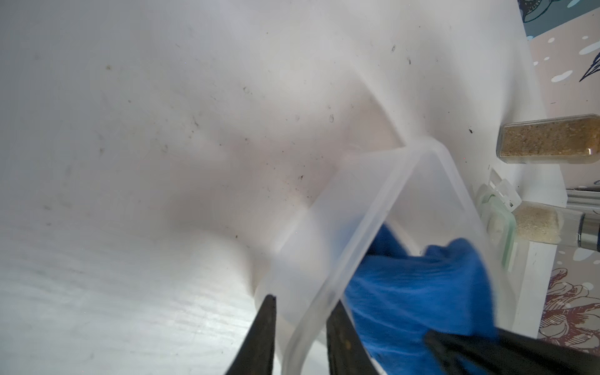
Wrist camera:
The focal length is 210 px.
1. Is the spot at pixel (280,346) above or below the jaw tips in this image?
Below.
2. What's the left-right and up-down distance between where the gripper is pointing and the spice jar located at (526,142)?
31.9 centimetres to the right, 0.3 centimetres up.
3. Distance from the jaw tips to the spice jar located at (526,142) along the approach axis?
22.4 centimetres.
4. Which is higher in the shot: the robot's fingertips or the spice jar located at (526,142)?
The spice jar located at (526,142).
